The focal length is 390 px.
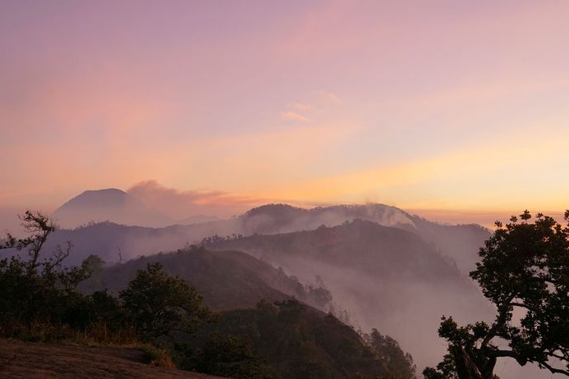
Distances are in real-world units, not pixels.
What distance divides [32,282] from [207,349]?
445 inches

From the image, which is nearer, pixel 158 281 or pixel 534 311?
pixel 534 311

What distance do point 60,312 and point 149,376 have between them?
1419cm

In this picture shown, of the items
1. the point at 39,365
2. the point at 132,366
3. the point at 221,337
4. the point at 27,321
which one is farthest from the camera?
the point at 221,337

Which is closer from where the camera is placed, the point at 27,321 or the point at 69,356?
the point at 69,356

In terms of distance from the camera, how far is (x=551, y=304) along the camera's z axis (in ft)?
50.4

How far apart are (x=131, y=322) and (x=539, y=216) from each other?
2402 centimetres

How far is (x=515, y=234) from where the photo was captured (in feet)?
58.0

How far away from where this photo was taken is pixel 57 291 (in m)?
22.7

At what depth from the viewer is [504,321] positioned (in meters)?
16.9

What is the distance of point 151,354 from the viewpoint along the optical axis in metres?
12.2

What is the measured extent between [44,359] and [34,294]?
16156 millimetres

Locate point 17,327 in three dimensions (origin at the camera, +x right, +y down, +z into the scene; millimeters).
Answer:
(-8421, 4357, 12212)

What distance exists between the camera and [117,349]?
503 inches

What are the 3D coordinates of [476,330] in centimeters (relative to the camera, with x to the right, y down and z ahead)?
(805, 590, 1667)

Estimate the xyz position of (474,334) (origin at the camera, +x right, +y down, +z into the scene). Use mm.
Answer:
(7971, 6071, 16657)

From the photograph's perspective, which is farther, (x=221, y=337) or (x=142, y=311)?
(x=142, y=311)

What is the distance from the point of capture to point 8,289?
22682mm

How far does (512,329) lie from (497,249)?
3453mm

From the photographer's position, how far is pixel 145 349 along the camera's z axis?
1302cm

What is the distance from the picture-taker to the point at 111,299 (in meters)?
24.9

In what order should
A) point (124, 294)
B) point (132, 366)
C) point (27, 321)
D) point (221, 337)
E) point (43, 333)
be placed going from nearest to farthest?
point (132, 366), point (43, 333), point (27, 321), point (221, 337), point (124, 294)

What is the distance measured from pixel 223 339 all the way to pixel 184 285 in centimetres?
981
